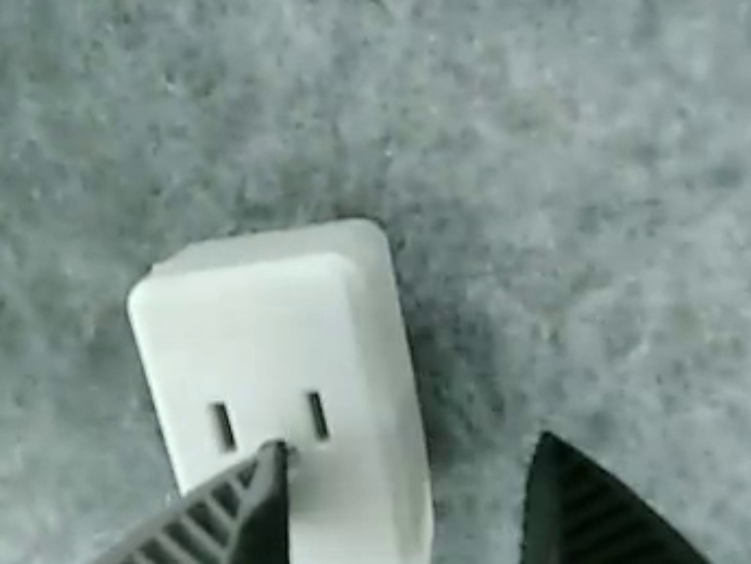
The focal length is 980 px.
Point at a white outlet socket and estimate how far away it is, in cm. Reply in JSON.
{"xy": [284, 375], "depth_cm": 13.8}
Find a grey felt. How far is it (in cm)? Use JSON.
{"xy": [745, 112], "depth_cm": 12.4}
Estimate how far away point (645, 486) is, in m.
0.146
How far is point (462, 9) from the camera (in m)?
0.124
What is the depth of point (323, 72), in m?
0.129
